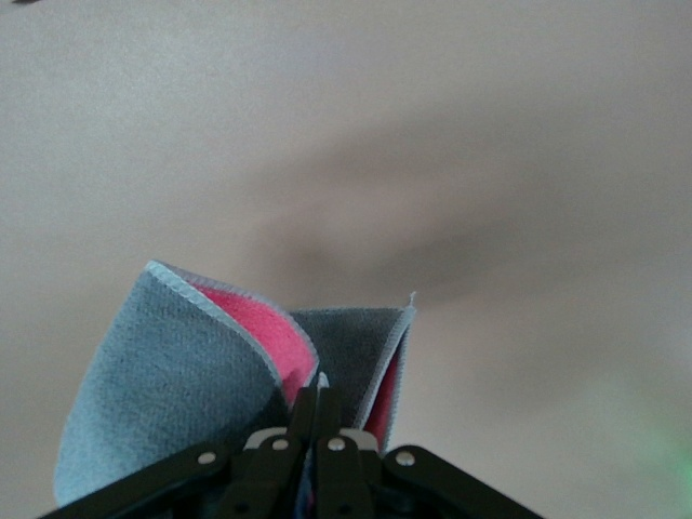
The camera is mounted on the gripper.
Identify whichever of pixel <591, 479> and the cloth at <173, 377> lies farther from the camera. pixel <591, 479>
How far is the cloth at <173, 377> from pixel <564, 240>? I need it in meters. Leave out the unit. 0.298
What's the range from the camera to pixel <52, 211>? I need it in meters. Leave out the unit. 0.282
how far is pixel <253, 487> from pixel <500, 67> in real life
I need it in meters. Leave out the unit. 0.286
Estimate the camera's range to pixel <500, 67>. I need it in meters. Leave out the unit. 0.278
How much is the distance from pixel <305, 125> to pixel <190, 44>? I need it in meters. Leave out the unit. 0.084
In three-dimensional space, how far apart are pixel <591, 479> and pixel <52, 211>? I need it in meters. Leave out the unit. 0.539
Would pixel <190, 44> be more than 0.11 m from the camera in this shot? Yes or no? Yes.
